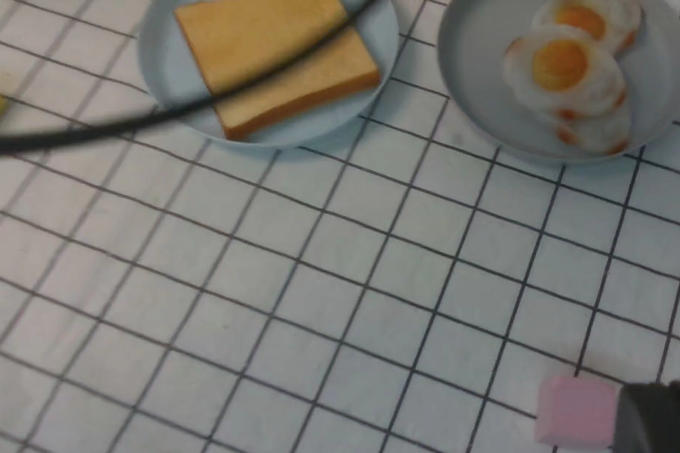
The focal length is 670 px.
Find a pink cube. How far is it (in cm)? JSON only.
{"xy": [575, 423], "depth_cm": 36.9}
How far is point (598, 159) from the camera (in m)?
0.449
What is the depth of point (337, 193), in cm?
45.8
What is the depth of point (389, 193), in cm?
46.0
